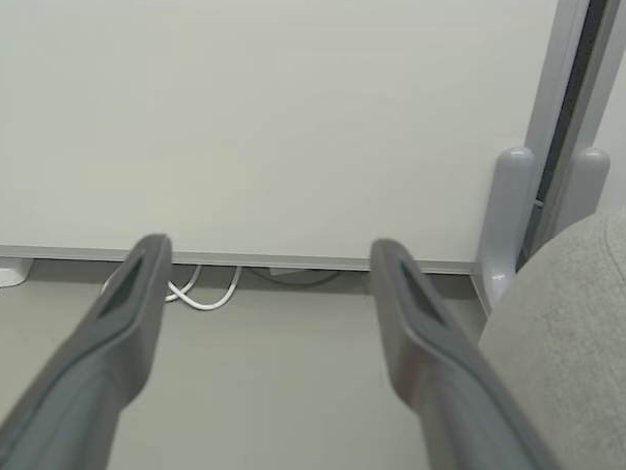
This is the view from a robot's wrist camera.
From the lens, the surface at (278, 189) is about 62.2 cm away.
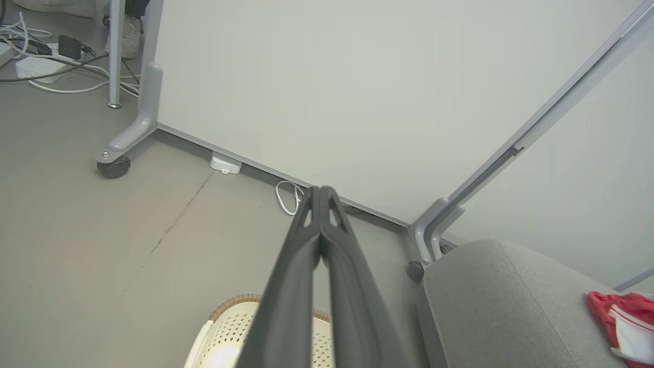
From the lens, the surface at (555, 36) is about 57.1 cm away.
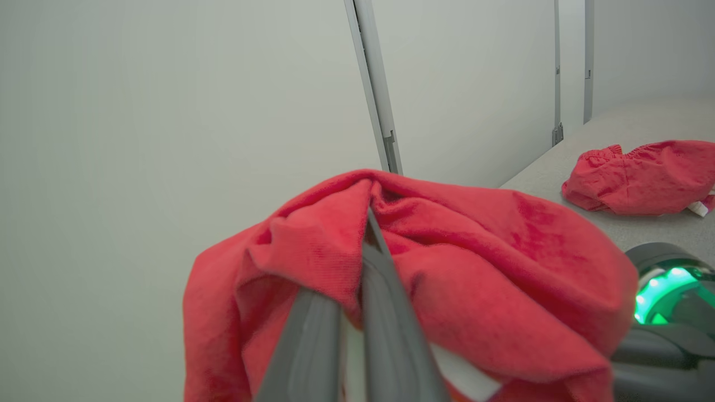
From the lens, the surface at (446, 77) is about 84.5 cm away.
